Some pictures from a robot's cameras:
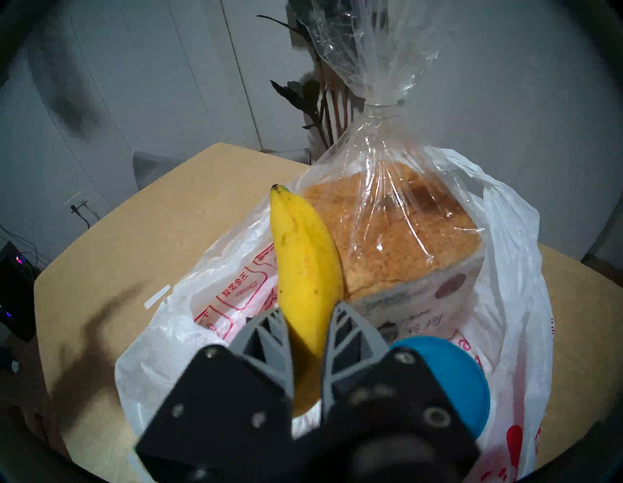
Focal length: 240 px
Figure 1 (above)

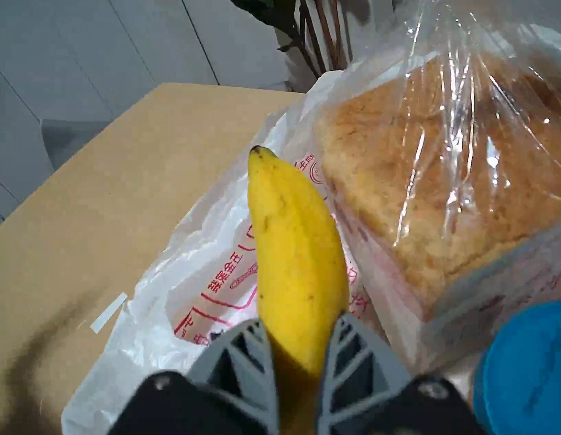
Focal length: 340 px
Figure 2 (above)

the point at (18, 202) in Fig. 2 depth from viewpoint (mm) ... 1900
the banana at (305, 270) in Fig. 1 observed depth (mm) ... 111
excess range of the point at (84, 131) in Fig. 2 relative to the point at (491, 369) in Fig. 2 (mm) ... 1882
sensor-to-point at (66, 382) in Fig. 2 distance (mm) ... 271
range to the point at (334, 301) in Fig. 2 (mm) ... 112
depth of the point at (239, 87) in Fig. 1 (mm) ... 1879
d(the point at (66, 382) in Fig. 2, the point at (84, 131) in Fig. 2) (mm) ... 2113
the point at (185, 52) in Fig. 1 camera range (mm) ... 1734
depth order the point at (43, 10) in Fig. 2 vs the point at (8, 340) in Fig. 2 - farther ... point at (43, 10) in Fig. 2
